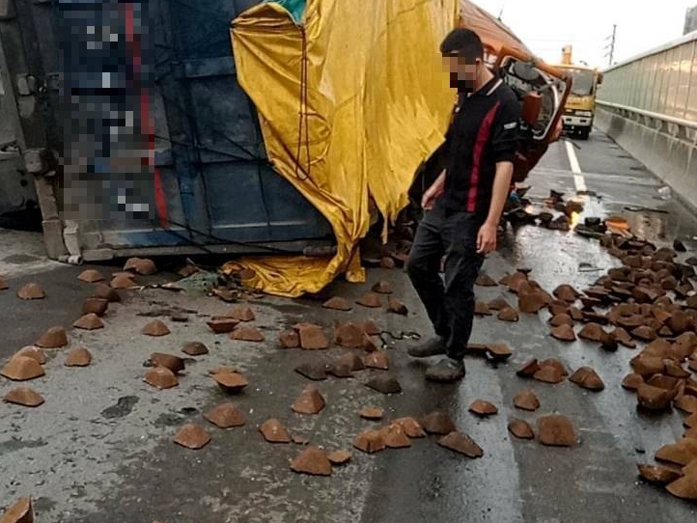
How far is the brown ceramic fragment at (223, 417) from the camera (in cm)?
366.8
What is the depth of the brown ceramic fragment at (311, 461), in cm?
328.3
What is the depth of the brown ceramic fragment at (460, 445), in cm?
357.0
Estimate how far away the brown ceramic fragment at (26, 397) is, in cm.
373.2
